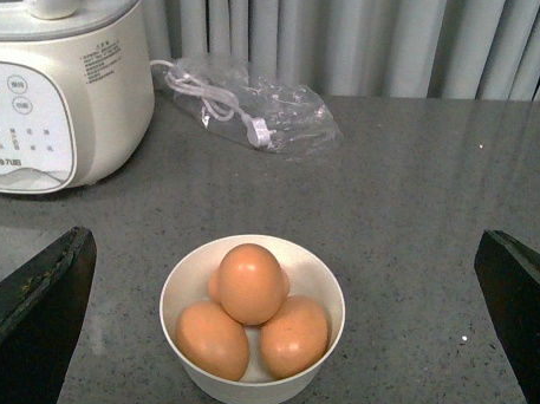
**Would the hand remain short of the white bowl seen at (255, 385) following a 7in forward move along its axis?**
No

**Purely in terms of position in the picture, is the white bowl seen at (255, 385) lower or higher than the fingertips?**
Lower

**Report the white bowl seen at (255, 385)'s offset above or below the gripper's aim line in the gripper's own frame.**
6.9in down

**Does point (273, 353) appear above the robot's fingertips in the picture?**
No

